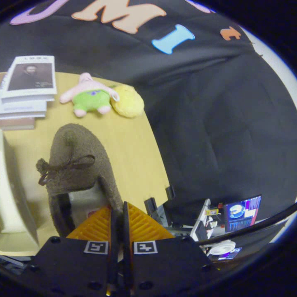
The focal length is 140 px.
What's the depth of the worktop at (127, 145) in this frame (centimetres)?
58.6cm
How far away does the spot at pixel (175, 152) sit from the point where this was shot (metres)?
1.194m
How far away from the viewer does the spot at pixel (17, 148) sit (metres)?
0.252m
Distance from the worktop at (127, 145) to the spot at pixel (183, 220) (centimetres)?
143.1cm
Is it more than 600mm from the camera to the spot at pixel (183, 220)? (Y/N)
Y
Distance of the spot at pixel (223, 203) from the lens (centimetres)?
97.6cm
